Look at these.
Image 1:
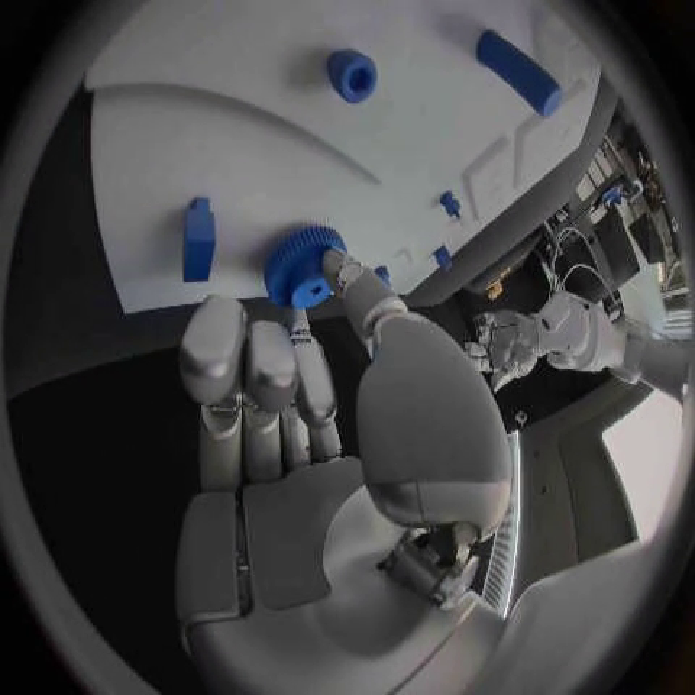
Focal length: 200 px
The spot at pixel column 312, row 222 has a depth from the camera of 12.1 cm.
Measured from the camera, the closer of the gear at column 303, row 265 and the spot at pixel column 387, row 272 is the gear at column 303, row 265.
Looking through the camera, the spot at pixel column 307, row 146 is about 7.4 cm away.
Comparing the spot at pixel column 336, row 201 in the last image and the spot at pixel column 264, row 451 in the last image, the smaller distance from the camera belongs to the spot at pixel column 264, row 451 in the last image.
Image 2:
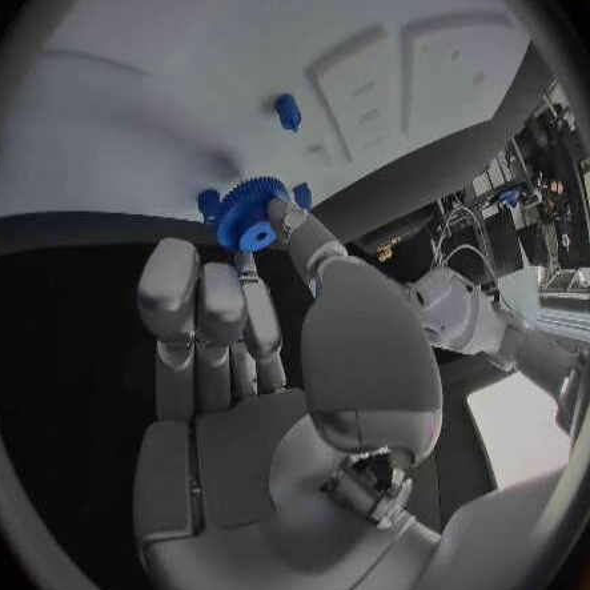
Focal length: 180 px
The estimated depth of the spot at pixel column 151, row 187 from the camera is 10.5 cm.
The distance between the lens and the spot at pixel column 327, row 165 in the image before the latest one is 8.8 cm.
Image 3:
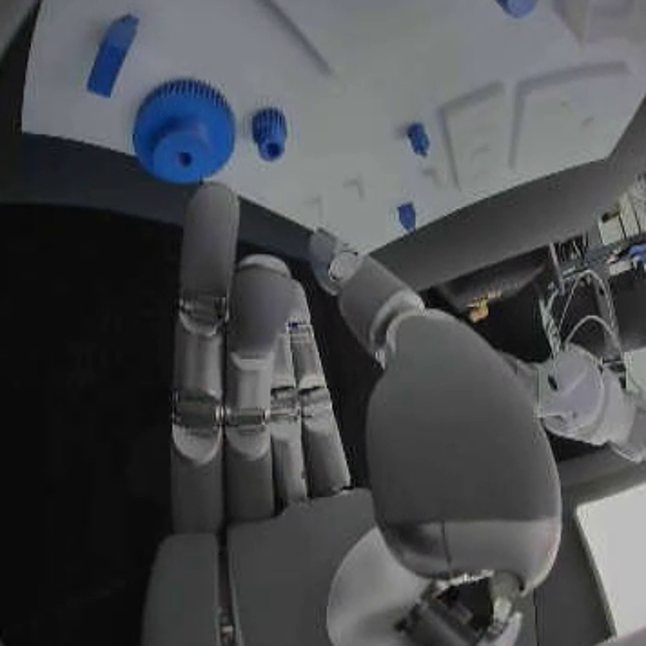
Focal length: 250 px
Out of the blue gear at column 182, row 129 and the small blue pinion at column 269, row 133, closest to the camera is the blue gear.
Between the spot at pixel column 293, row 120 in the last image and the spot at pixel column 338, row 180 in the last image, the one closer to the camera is the spot at pixel column 293, row 120 in the last image.
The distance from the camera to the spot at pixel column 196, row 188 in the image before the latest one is 13.4 cm.
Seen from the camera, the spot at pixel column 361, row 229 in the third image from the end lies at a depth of 14.7 cm.
